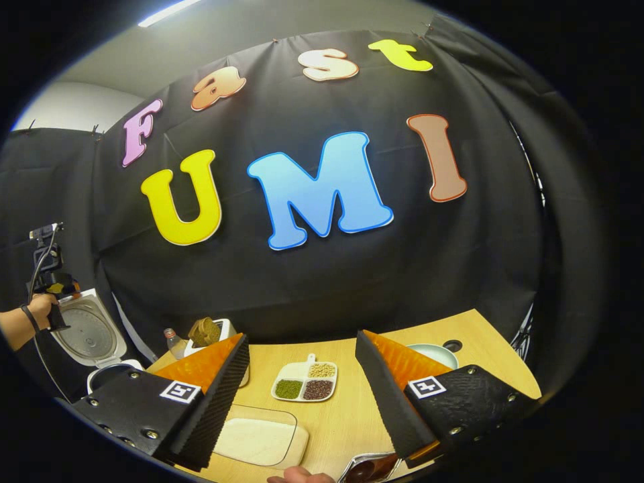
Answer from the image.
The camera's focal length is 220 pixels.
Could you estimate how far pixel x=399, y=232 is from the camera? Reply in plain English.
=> Roughly 57.3 cm.
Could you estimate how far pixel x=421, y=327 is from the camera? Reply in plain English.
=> Roughly 53.9 cm.
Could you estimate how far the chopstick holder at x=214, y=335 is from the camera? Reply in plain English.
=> Roughly 46.5 cm.
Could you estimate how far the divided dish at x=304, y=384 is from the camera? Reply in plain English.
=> Roughly 41.3 cm.
